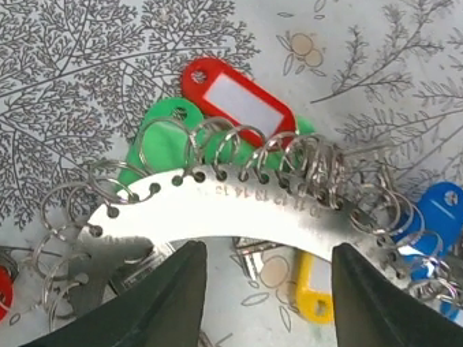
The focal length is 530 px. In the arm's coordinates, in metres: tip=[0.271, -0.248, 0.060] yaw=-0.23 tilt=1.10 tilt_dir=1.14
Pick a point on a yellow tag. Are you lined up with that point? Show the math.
Yellow tag: at (314, 291)
Spot straight below the gripper: (216, 260)
Offset right in the picture ≈ 0.038 m
Offset up in the picture ≈ -0.012 m
Picture right, in the arm's axes = (cos(yaw), sin(yaw)) = (cos(-0.23), sin(-0.23)) = (0.974, -0.228)
Picture up, in the arm's axes = (-sin(yaw), cos(yaw)) = (0.228, 0.974)
Move = offset right × picture right + offset up × picture up = 0.038 × (0.974, -0.228) + (-0.012) × (0.228, 0.974) = (0.034, -0.020) m
New position = tip + move = (0.271, -0.248) + (0.034, -0.020) = (0.305, -0.268) m
Distance to move = √(0.034² + (-0.020)²) = 0.039 m
Lined up (within 0.02 m)? 0.039 ≥ 0.02, so no
